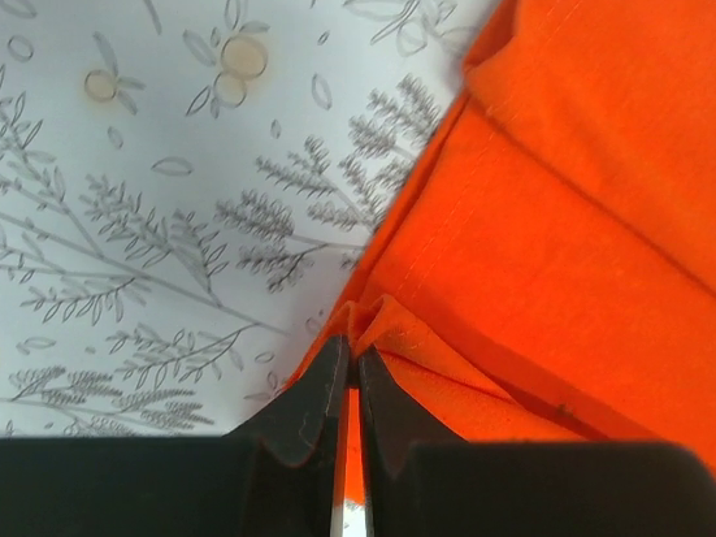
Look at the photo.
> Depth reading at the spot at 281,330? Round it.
Approximately 0.18 metres.
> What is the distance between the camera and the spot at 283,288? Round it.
Estimated at 0.17 metres.
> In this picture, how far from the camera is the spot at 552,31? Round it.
0.15 metres or so.
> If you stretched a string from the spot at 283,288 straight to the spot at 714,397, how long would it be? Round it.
About 0.18 metres apart.
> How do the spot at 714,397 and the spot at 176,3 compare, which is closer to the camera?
The spot at 176,3 is closer to the camera.
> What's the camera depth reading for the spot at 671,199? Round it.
Approximately 0.17 metres.
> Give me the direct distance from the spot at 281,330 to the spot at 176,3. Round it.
0.10 metres or so.
